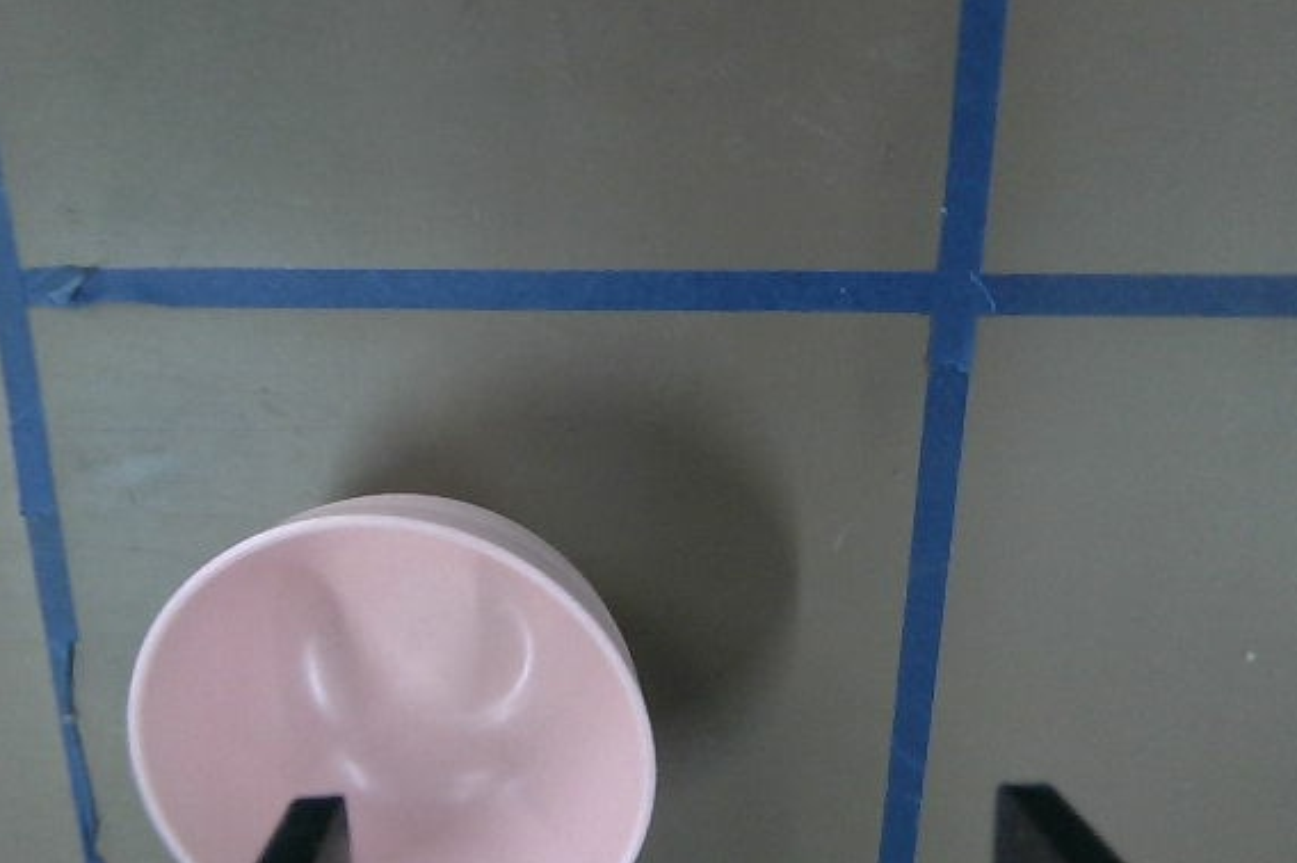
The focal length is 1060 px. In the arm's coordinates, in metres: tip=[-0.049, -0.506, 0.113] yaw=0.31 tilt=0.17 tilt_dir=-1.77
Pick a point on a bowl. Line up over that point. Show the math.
Bowl: pixel (396, 654)
Where the gripper would land: (674, 547)
Offset right in the picture ~ -0.075 m
Offset up in the picture ~ -0.032 m
Picture right, in the arm's axes = (cos(yaw), sin(yaw)) = (cos(0.31), sin(0.31)) = (0.952, 0.305)
Picture up, in the arm's axes = (-sin(yaw), cos(yaw)) = (-0.305, 0.952)
Move = offset right * picture right + offset up * picture up = -0.075 * (0.952, 0.305) + (-0.032) * (-0.305, 0.952) = (-0.062, -0.053) m
Goal = tip + move = (-0.049, -0.506) + (-0.062, -0.053) = (-0.111, -0.559) m
Length of the move = sqrt((-0.062)**2 + (-0.053)**2) = 0.082 m
Lined up before moving (within 0.02 m)? 0.082 >= 0.02, so no
